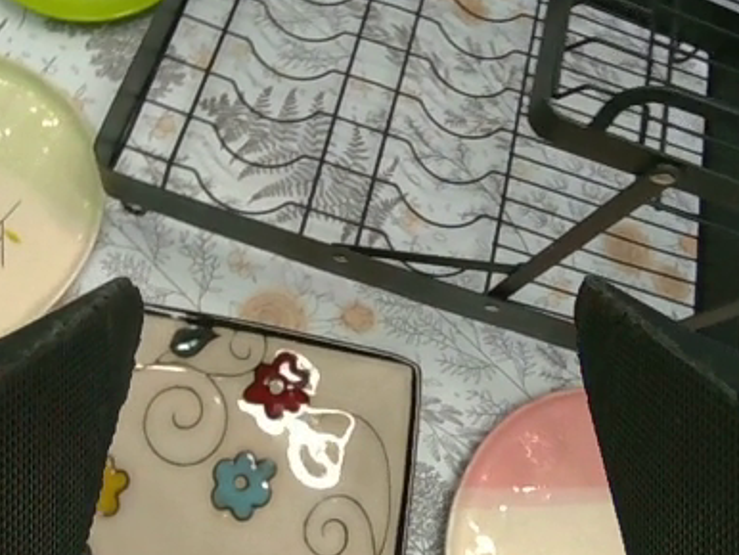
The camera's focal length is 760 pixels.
Fingertips: closer than 45 centimeters to the square flowered plate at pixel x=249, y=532?
A) No B) Yes
B
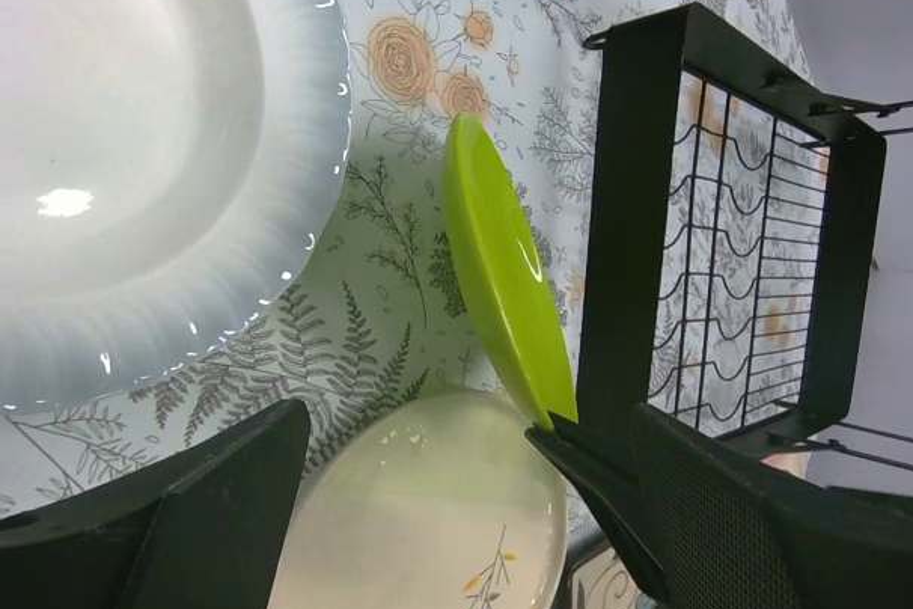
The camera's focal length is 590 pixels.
Fingertips: closer than 20 centimeters to the lime green plate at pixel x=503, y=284?
A) No B) Yes
B
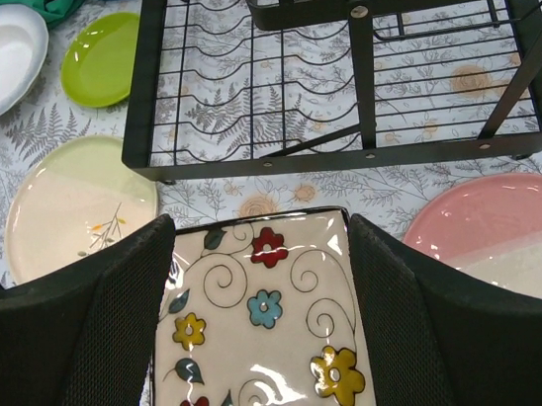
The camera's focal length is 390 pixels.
Fingertips: closer than 20 centimeters to the square flowered plate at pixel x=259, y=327?
A) Yes B) No
B
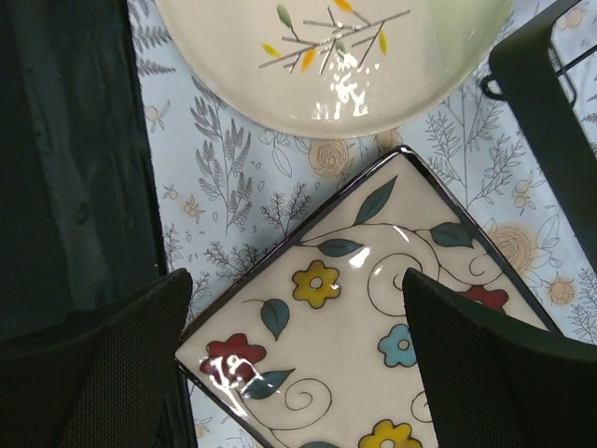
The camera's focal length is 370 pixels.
Fingertips: closer than 24 centimeters to the square flowered plate at pixel x=303, y=354?
A) No B) Yes
B
